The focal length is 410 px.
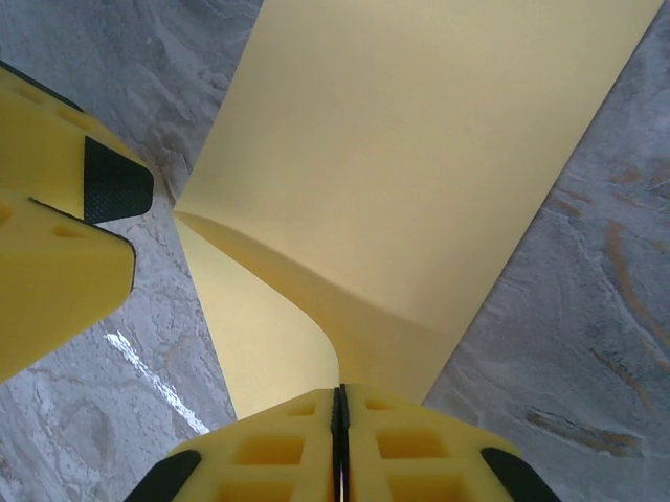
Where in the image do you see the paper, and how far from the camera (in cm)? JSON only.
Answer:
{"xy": [419, 146], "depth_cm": 10.8}

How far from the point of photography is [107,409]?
0.165 metres

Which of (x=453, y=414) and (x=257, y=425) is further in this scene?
(x=453, y=414)

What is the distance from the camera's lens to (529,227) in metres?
0.099

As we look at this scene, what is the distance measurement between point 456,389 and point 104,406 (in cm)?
14.2

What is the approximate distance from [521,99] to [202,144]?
0.098m

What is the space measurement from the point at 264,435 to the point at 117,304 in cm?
4.7

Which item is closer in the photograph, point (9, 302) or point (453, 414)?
point (9, 302)

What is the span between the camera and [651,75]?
0.087 meters

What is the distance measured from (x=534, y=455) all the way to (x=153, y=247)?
0.447ft

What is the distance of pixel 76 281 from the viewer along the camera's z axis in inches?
3.12

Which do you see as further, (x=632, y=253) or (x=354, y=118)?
(x=354, y=118)

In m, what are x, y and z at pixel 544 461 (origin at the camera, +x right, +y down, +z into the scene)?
(0.052, 0.052, 0.101)

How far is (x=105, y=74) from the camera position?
153 mm

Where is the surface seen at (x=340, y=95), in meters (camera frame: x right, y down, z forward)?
(0.001, -0.044, 0.116)

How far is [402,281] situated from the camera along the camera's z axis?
0.366ft

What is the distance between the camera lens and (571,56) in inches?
3.65

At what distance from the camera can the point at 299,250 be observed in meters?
0.124
